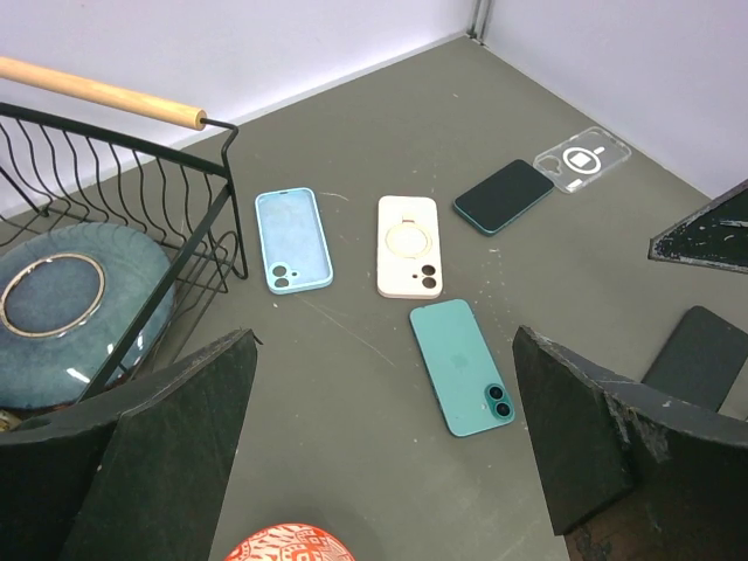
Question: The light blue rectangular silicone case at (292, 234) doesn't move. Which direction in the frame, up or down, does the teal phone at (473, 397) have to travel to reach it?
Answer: up

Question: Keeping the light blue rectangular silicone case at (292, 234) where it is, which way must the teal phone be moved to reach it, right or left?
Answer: left

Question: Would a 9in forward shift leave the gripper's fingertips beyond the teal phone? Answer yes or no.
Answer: yes

